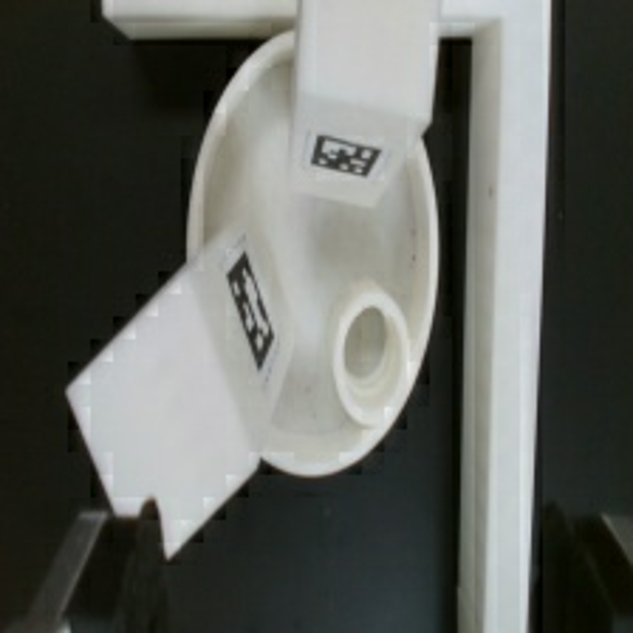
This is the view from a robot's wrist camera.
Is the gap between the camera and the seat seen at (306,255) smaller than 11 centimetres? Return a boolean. False
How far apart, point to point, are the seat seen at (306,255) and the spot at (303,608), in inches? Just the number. 3.9
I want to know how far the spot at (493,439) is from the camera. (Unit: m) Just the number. 0.190
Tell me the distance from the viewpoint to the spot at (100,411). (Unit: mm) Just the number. 116
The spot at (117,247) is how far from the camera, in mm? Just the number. 199
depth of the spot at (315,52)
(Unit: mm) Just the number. 116
